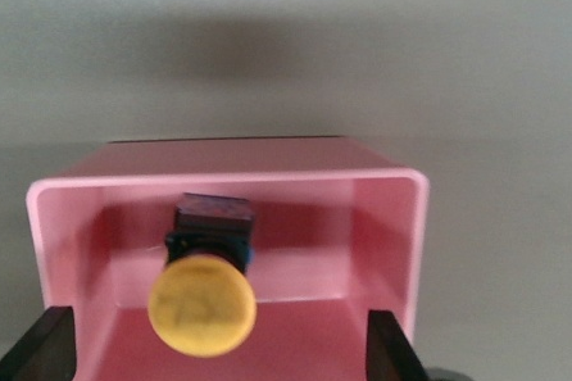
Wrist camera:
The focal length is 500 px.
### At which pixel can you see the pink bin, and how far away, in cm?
column 402, row 230, 20.0 cm

